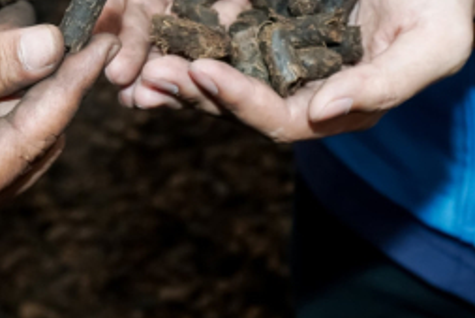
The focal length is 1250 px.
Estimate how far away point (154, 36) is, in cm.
58.3
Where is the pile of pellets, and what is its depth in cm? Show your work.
Position in the image: (271, 23)
Opposite edges: (153, 21), (361, 31)
Apparent span = √((361 - 153)² + (31 - 21)²) = 208 px
Real span ≈ 9.8 cm
Distance = focal length × real span / apparent span = 1250 × 9.8 / 208 = 58.9 cm
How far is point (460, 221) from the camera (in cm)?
61.1
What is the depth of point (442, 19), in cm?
52.3
